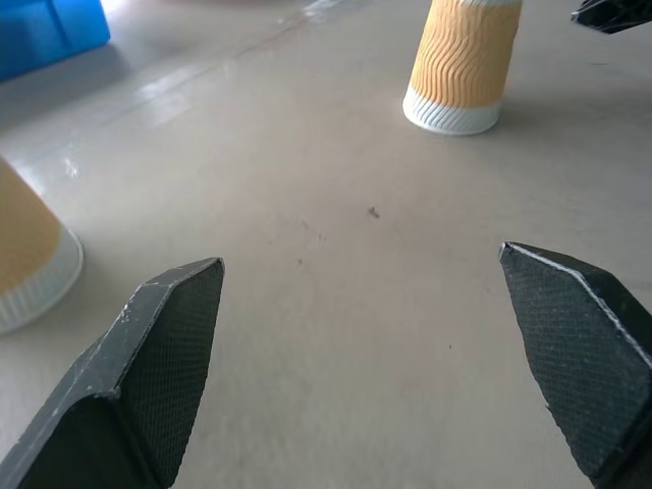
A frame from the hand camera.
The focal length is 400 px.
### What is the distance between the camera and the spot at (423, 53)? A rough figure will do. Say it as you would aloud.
Twenty-seven centimetres

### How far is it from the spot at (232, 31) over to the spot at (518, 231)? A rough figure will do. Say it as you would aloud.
Thirty-five centimetres

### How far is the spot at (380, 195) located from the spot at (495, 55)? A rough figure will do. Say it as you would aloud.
Twelve centimetres

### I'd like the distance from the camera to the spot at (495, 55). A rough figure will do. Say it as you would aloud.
Twenty-five centimetres

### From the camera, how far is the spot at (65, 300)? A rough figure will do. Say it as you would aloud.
Eighteen centimetres

